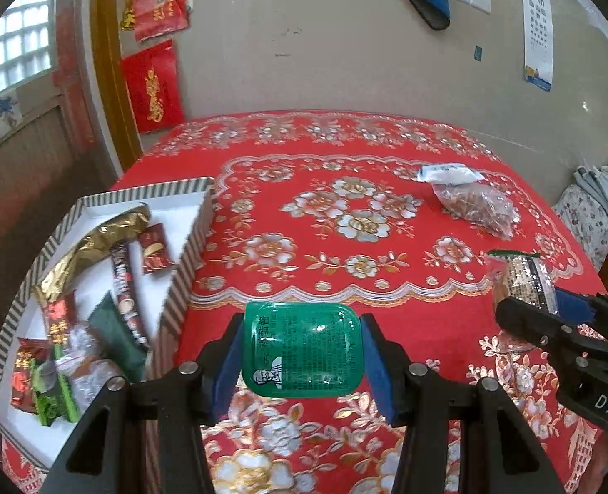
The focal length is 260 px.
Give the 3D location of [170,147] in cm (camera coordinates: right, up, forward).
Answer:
(-27.6, 20.9, 45.1)

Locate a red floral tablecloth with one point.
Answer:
[330, 180]

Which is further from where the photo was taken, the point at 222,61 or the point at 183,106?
the point at 183,106

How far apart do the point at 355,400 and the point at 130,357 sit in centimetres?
16.0

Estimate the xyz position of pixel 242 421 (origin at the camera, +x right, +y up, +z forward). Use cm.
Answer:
(-3.9, -11.1, 13.2)

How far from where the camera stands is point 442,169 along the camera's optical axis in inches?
10.55

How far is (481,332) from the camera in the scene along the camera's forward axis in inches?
6.84

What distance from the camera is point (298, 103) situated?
601mm

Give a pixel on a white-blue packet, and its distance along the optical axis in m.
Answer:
(449, 172), 0.261 m

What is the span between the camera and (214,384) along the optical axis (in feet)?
0.22

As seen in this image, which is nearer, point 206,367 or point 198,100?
point 206,367

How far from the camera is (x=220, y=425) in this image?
0.421ft

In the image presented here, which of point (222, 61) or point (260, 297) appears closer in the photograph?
point (260, 297)

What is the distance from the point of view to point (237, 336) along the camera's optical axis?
97mm

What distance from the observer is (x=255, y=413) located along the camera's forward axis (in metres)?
0.14

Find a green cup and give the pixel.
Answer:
[302, 349]

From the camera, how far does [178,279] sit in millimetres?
178

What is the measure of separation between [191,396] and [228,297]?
0.14 meters

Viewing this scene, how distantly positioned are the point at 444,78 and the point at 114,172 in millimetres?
980

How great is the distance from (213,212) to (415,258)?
0.721ft
